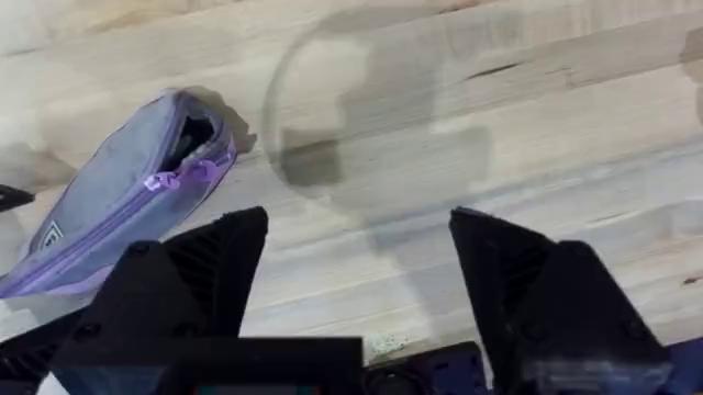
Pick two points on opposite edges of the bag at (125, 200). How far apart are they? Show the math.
Physical size: about 18.8 cm
Opposite edges: (40, 292), (210, 110)
Size in the image = sqrt((210 - 40)^2 + (292 - 110)^2) = 249 px
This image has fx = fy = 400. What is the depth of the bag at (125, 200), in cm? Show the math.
Distance = focal length * physical size / size in the image = 400 * 18.8 / 249 = 30.2 cm
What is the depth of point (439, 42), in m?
0.356
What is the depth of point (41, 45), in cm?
33.4
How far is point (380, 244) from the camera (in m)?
0.401
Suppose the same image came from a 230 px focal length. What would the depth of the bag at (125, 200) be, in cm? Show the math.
Distance = focal length * physical size / size in the image = 230 * 18.8 / 249 = 17.4 cm
